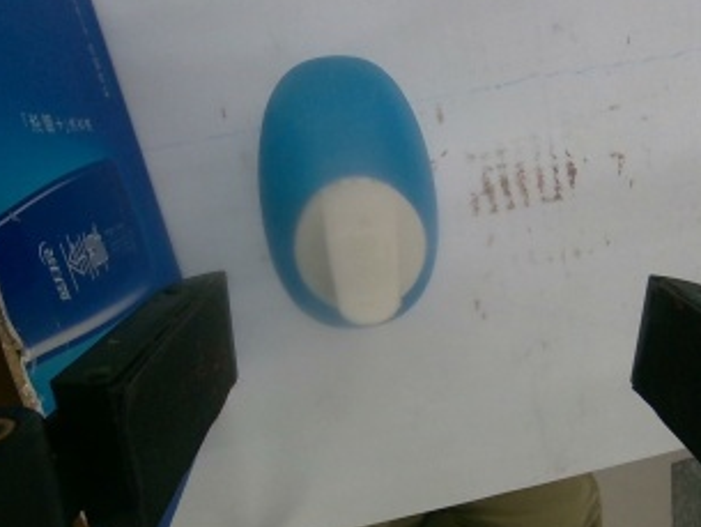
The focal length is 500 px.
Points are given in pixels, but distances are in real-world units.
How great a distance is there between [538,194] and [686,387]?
0.825 feet

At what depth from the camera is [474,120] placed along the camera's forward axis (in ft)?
0.981

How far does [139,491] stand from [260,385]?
27.5 cm

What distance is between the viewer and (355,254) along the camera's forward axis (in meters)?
0.122

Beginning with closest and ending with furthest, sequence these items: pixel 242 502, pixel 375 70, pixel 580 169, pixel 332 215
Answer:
pixel 332 215 < pixel 375 70 < pixel 580 169 < pixel 242 502

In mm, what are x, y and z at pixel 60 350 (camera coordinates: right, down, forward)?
(-95, 29, 170)

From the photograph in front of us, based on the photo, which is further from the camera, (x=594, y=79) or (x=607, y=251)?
(x=607, y=251)

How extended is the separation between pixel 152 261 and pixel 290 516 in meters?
0.221

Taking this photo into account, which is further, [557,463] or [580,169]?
[557,463]

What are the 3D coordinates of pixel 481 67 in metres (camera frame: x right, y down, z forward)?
(0.078, -0.116, 0.291)

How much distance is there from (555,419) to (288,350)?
8.04 inches

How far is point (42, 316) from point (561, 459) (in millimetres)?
358

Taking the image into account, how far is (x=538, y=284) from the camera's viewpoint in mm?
332

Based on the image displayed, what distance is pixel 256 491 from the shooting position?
0.360 metres

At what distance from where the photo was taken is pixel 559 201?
12.50 inches

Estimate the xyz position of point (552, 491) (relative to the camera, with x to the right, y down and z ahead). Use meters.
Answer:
(0.216, 0.243, 0.516)

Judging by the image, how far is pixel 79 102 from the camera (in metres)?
0.228

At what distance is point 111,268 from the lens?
221 mm

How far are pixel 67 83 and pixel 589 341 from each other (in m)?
0.344

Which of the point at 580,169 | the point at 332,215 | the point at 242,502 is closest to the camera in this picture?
the point at 332,215

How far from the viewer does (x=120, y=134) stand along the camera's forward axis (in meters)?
0.267

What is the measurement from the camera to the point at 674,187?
0.317 m
